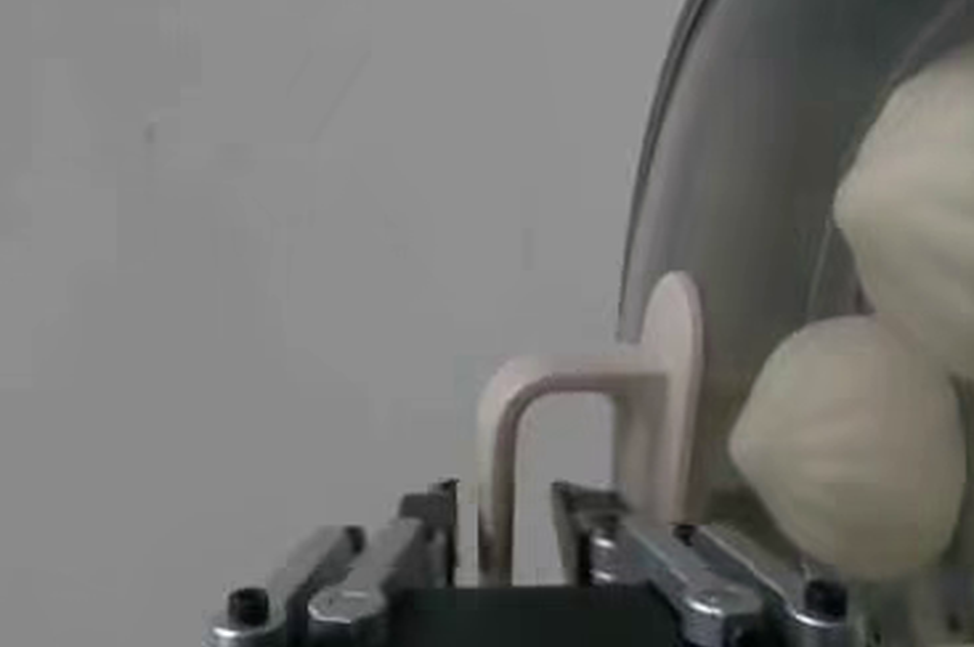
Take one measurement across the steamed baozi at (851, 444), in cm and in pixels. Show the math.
Actual size ≈ 6.5 cm
Opposite edges: (760, 372), (953, 526)
Apparent size = √((953 - 760)² + (526 - 372)²) = 247 px
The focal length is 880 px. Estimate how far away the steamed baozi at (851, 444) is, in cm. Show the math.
Distance = focal length · actual size / apparent size = 880 · 6.5 / 247 = 23.2 cm
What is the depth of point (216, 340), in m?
0.493
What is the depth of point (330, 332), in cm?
49.5
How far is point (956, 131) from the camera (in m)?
0.180
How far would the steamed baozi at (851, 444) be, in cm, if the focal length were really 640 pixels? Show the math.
Distance = focal length · actual size / apparent size = 640 · 6.5 / 247 = 16.8 cm
